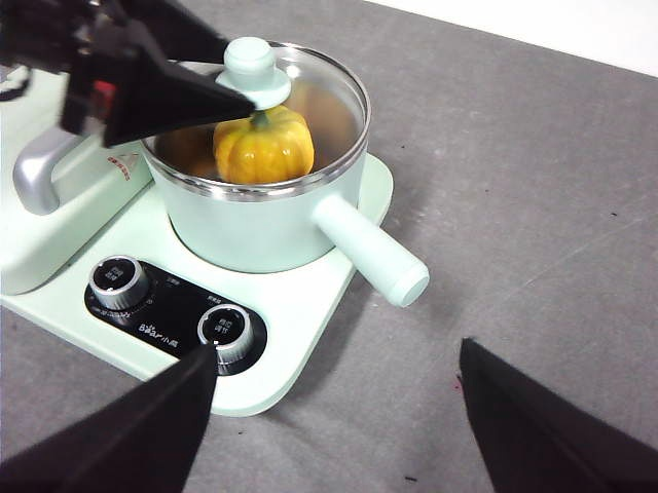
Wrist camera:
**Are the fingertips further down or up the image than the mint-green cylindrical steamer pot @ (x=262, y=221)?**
Down

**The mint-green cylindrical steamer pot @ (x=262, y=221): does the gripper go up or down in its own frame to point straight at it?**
Down

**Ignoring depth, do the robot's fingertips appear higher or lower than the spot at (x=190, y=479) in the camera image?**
Higher

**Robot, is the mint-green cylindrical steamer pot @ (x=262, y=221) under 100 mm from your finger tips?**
No

